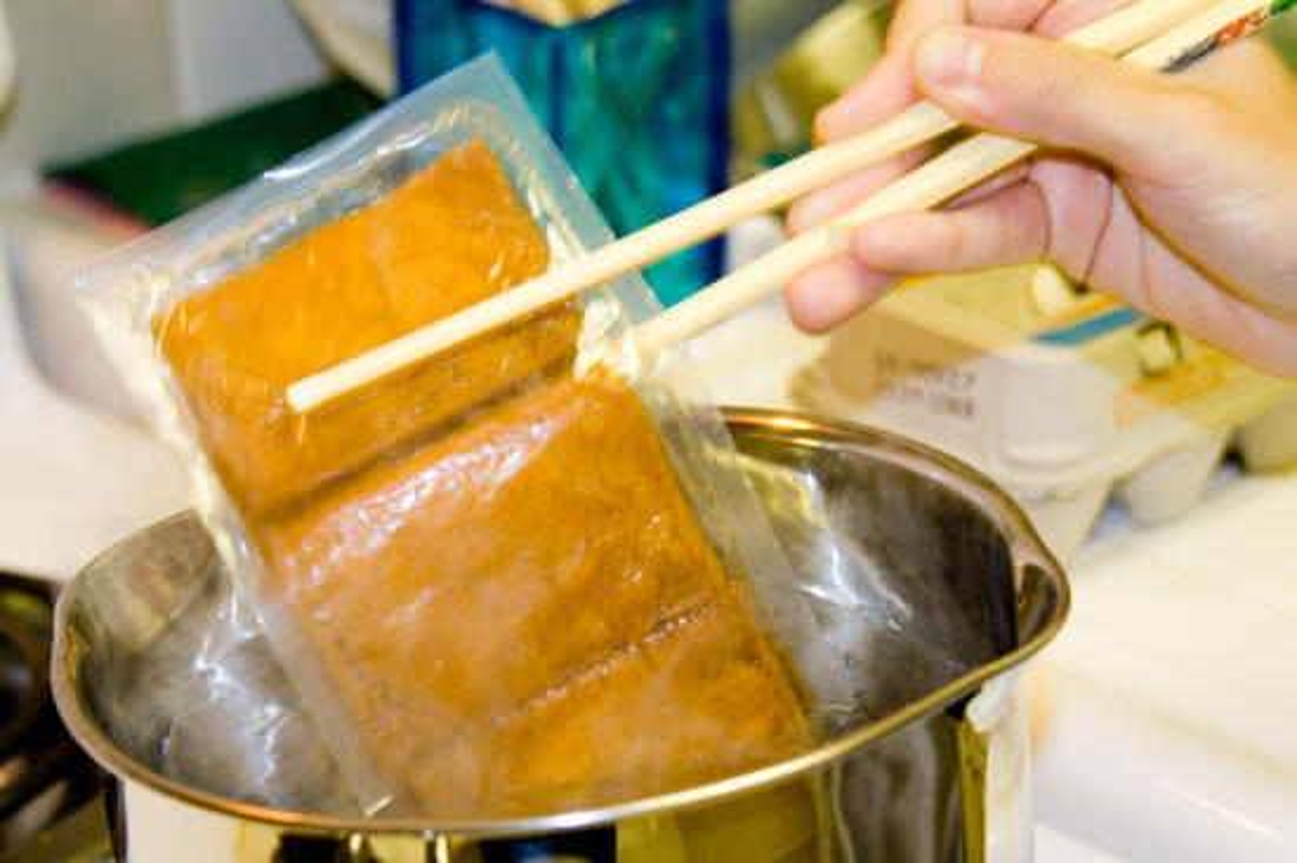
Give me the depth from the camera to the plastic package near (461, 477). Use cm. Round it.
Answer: Approx. 47 cm
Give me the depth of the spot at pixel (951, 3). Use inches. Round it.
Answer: Approx. 24 in
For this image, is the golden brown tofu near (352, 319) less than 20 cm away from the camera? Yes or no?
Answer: No
